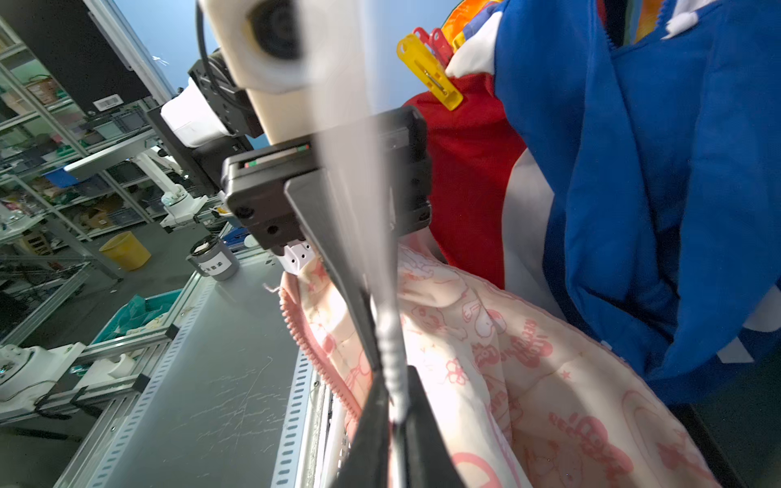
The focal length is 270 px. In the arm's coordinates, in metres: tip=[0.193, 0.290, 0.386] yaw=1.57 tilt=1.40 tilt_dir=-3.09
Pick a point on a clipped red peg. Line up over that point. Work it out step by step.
Clipped red peg: at (435, 41)
Going straight down, the gripper lands: below the image
Gap right in the image: about 0.050 m
Gap up in the image: about 0.199 m
Image right, in the arm's axes = (cos(yaw), sin(yaw)) = (cos(1.57), sin(1.57)) = (0.001, 1.000)
Image up, in the arm's axes = (-sin(yaw), cos(yaw)) = (-1.000, 0.001)
Move = gap right * image right + gap up * image up = 0.050 * (0.001, 1.000) + 0.199 * (-1.000, 0.001) = (-0.199, 0.050) m
Target = tip + move = (0.193, 0.290) + (-0.199, 0.050) = (-0.006, 0.340) m
Distance to move = sqrt((-0.199)^2 + 0.050^2) = 0.205 m
Already lined up (within 0.02 m)? 0.205 >= 0.02, so no
